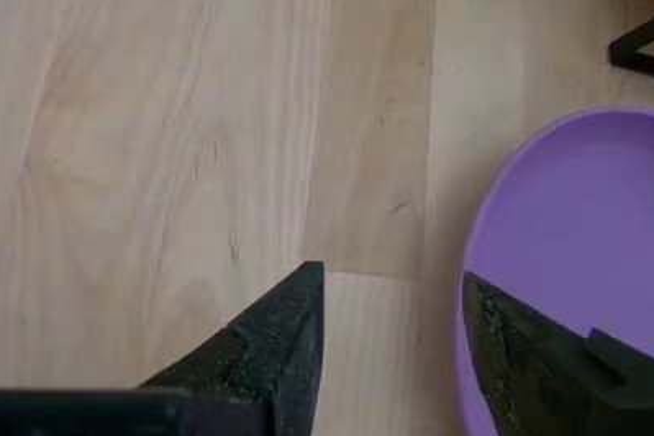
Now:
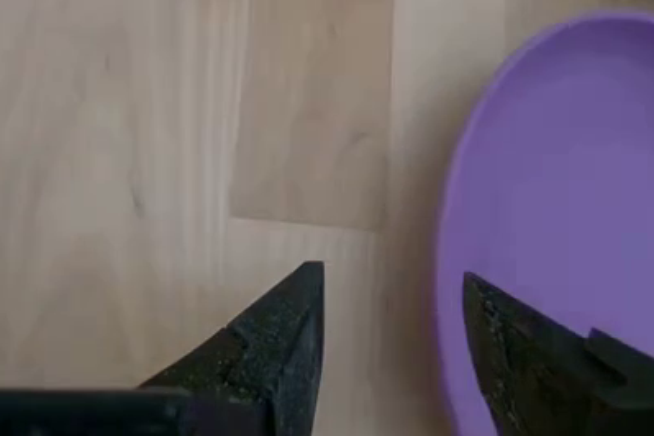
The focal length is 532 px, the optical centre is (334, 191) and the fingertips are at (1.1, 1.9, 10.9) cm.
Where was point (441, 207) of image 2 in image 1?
[464, 259]
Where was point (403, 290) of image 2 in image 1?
[432, 329]
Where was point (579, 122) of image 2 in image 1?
[586, 195]
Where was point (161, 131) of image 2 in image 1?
[251, 199]
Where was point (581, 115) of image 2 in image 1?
[588, 190]
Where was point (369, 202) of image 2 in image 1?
[407, 257]
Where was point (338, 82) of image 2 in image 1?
[385, 161]
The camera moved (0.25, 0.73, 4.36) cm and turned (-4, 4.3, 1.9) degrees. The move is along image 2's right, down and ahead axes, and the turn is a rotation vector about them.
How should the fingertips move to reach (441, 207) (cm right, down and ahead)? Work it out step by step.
In image 1: (464, 259)
Lens distortion: small
With the camera's turn undone = (464, 259) rotated by (4, -4.3, -1.9) degrees = (423, 217)
Shift in x = 423 - 441 = -18 px
Pixels from centre = 423 - 334 = 89 px
Depth = (focal length * move right - pixels from centre * move ahead) / shift = (532 * 0.25 - 89 * 4.36) / (-18) = (133 - 388.04) / (-18) = -255.04 / (-18) = 14.2 cm
Right of the camera = (x - centre x) * depth / focal length = (441 - 334) * 14.2 / 532 = 2.9 cm
Down from the camera = (y - centre y) * depth / focal length = (207 - 191) * 14.2 / 532 = 0.4 cm
From the fingertips = (right, down, depth) - fingertips = (2.9, 0.4, 14.2) - (1.1, 1.9, 10.9) = (1.8, -1.5, 3.3) cm
Between the fingers? no
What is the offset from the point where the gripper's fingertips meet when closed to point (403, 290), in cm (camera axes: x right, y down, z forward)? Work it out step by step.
In image 1: (432, 329)
Lens distortion: small
With the camera's turn undone = (432, 329) rotated by (4, -4.3, -1.9) degrees = (394, 286)
Shift in x = 394 - 403 = -9 px, too small to triangulate
Estimated depth: about 15.8 cm
Right of the camera = (x - centre x) * depth / focal length = (403 - 334) * 15.8 / 532 = 2.0 cm
Down from the camera = (y - centre y) * depth / focal length = (290 - 191) * 15.8 / 532 = 2.9 cm
From the fingertips = (right, down, depth) - fingertips = (2.0, 2.9, 15.8) - (1.1, 1.9, 10.9) = (0.9, 1.0, 4.9) cm
Between the fingers? no
